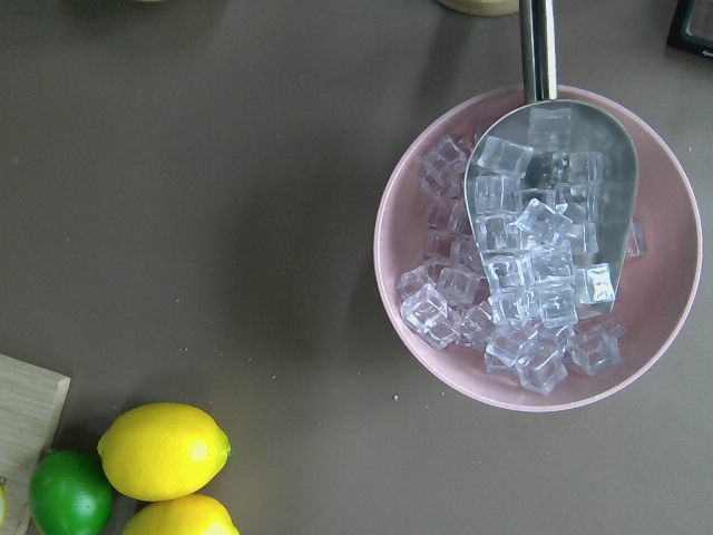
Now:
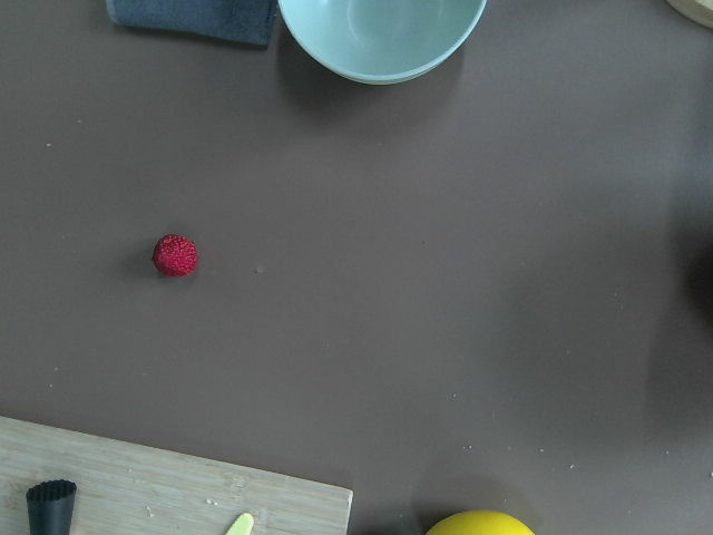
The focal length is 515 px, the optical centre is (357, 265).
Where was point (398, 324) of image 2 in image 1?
[136, 228]
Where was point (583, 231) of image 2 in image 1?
[311, 166]
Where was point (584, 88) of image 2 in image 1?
[329, 39]
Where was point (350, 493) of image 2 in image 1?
[65, 378]
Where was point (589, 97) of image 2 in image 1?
[333, 48]
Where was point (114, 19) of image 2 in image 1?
out of view
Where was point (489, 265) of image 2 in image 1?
[226, 185]
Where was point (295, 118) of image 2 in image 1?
[69, 24]
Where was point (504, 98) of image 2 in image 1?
[259, 37]
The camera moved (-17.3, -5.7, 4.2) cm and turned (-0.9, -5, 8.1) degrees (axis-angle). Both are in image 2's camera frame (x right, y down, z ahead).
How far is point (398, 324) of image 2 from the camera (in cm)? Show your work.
Match in image 1: (136, 228)
Lens distortion: small
Without the rotation = (136, 228) rotated by (0.9, 5, -8.1) degrees = (184, 249)
Shift in x = 184 − 398 = -214 px
Pixels from centre = 184 − 357 = -173 px
Depth = (focal length × move right − pixels from centre × move ahead) / shift = (515 × (-17.3) − (-173) × 4.2) / (-214) = (-8909.5 − (-726.6)) / (-214) = -8182.9 / (-214) = 38.2 cm
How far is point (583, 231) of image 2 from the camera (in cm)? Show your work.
Match in image 1: (311, 166)
Lens distortion: small
Without the rotation = (311, 166) rotated by (0.9, 5, -8.1) degrees = (342, 162)
Shift in x = 342 − 583 = -241 px
Pixels from centre = 342 − 357 = -15 px
Depth = (focal length × move right − pixels from centre × move ahead) / shift = (515 × (-17.3) − (-15) × 4.2) / (-241) = (-8909.5 − (-63)) / (-241) = -8846.5 / (-241) = 36.7 cm
